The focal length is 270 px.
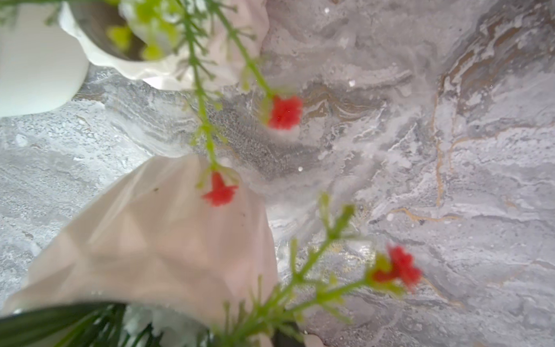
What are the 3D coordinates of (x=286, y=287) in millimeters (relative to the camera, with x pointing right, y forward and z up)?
(6, 210, -82)

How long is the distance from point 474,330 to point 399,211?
0.340ft

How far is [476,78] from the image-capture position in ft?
0.572

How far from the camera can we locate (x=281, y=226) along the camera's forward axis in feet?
0.679

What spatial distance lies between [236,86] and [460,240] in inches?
7.29

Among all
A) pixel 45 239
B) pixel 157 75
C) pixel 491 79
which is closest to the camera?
pixel 157 75

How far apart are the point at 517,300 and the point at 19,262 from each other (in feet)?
1.360

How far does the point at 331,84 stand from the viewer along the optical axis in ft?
0.596

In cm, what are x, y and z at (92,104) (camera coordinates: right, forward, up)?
(-14.4, 19.9, 5.0)

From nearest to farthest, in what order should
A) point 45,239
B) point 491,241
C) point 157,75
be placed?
point 157,75 → point 491,241 → point 45,239

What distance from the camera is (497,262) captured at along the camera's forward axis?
0.198 metres

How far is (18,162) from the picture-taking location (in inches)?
8.47

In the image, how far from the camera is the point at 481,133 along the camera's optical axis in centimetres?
18.1

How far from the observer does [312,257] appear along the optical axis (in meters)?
0.206

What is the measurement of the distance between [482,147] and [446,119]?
2.9cm

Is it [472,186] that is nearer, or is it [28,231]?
[472,186]

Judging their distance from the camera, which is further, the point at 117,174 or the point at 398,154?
the point at 117,174

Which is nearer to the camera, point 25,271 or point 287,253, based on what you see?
point 287,253

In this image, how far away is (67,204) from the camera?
22.0cm

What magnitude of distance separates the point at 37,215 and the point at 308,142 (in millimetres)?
244

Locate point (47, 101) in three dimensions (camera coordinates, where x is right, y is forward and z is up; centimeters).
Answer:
(-15.5, 17.0, 4.5)

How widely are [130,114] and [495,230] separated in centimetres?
27.0

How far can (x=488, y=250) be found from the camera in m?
0.197
